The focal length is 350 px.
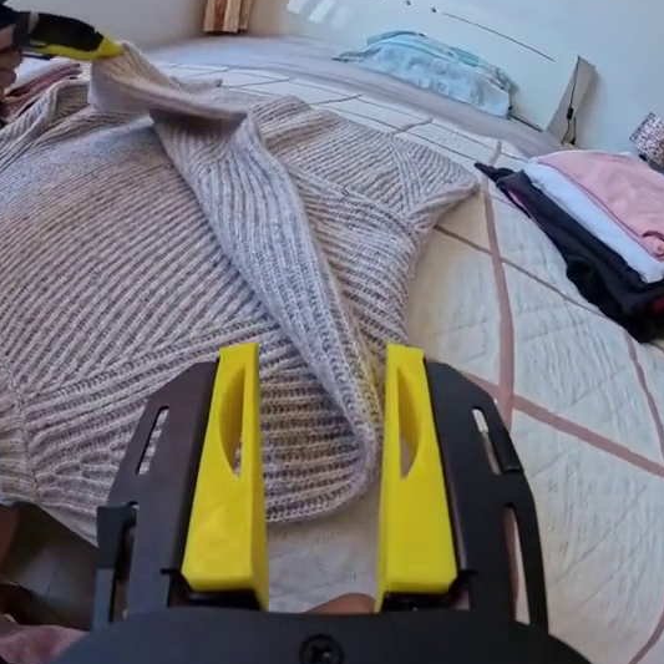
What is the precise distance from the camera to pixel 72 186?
256 mm

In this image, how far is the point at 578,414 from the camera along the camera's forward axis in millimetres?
209

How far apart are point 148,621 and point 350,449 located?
123 mm

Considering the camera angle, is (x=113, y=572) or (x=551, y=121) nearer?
(x=113, y=572)

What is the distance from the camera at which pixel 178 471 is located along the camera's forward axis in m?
0.07

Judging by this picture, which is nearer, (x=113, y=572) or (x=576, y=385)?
(x=113, y=572)

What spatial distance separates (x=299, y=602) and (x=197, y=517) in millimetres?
110

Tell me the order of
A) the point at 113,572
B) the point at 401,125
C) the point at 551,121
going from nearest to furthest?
1. the point at 113,572
2. the point at 401,125
3. the point at 551,121

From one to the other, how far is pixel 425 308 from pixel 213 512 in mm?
210

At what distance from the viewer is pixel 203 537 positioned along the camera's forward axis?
60 millimetres

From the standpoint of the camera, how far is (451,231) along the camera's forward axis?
0.35 meters

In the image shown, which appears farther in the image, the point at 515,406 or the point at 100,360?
the point at 515,406

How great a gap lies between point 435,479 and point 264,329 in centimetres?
12.8

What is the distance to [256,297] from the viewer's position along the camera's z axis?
19.1cm

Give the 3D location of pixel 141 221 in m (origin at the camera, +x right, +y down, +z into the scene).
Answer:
(-0.136, -0.085, 0.230)

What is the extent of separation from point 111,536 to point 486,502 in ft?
0.28

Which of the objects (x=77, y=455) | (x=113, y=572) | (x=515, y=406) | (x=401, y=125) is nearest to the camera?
(x=113, y=572)

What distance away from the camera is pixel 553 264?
372 millimetres

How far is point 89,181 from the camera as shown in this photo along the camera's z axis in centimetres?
26.4

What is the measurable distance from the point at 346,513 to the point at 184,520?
107 mm

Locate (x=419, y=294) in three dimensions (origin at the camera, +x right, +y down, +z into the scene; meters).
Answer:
(0.064, -0.029, 0.255)

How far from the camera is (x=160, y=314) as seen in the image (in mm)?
181

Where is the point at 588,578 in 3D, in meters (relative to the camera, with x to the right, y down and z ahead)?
(0.152, 0.134, 0.135)
